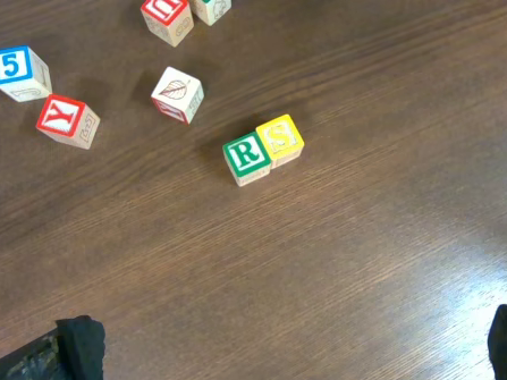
### Which half, bottom or top, does the blue-lettered cube at pixel <18, 68> occupy after the frame is given a three-quarter turn anticlockwise?
(a) bottom
(b) top
(b)

### Held up as a printed transparency and seen from its reverse side, which side of the blue-lettered cube at pixel <18, 68> would the yellow-faced cube at pixel <282, 142> be on, left or right?
(a) left
(b) right
(a)

